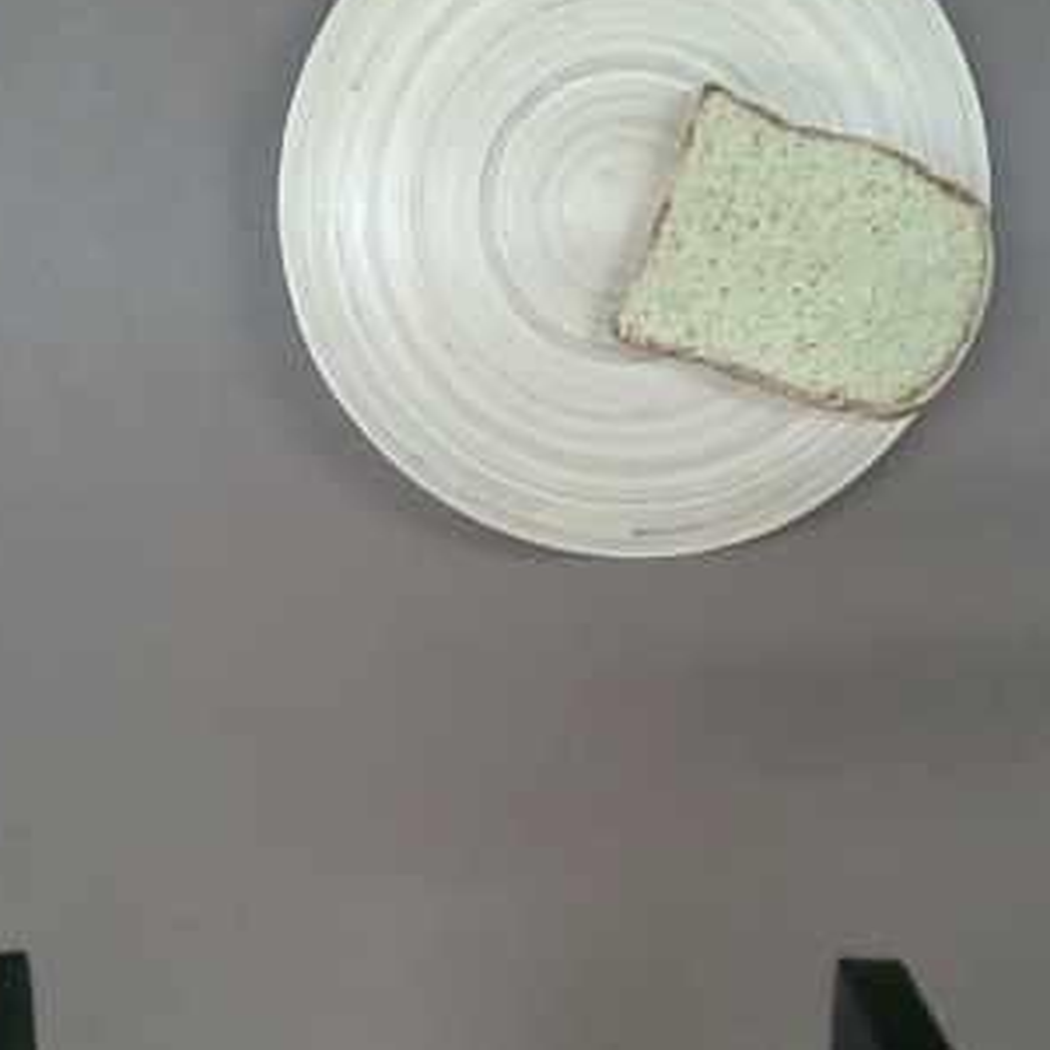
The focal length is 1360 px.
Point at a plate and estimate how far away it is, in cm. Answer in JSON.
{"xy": [512, 64], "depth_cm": 59.6}
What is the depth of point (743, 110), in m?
0.58
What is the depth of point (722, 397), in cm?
60.5
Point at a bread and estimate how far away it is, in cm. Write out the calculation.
Location: (813, 264)
Edges: (662, 212), (979, 324)
Size in pixels = √((979 - 662)² + (324 - 212)²) = 336 px
Physical size ≈ 14.2 cm
Distance from the camera = focal length × physical size / size in pixels = 1360 × 14.2 / 336 = 57.5 cm
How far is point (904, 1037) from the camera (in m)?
0.13
